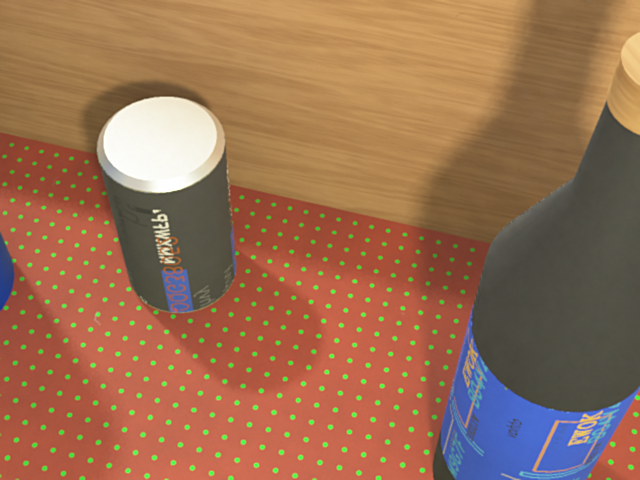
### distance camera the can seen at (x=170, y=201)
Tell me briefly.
0.498 m, roughly.

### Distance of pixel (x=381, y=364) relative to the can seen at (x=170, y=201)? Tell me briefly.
Looks like 0.161 m.

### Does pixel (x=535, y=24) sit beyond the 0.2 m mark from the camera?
yep

